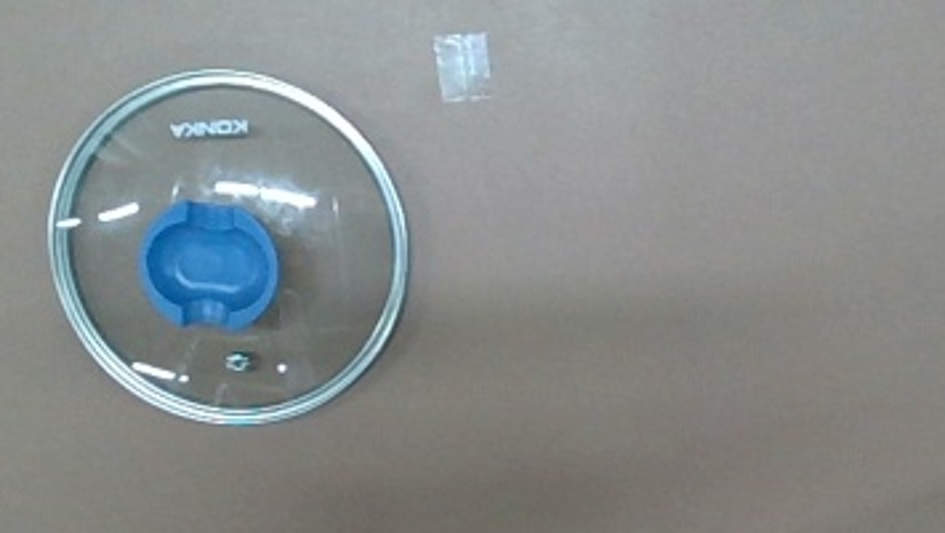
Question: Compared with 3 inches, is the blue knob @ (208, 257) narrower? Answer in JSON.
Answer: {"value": true}

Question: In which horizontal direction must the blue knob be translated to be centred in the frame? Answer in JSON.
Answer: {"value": "right"}

